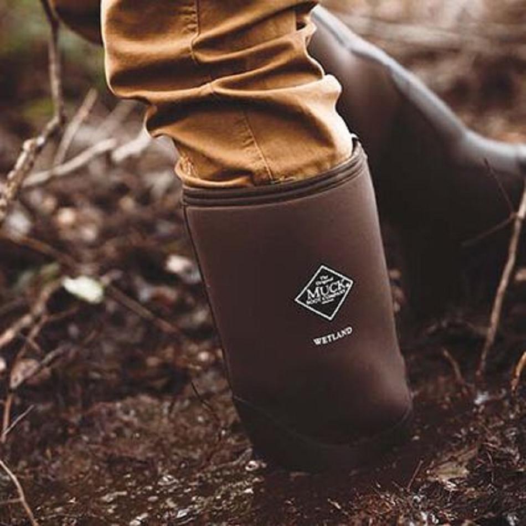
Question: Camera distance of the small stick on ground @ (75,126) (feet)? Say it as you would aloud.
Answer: Seven feet.

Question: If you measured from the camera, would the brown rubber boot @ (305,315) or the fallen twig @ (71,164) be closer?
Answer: The brown rubber boot.

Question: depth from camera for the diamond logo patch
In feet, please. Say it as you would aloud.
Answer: Five feet.

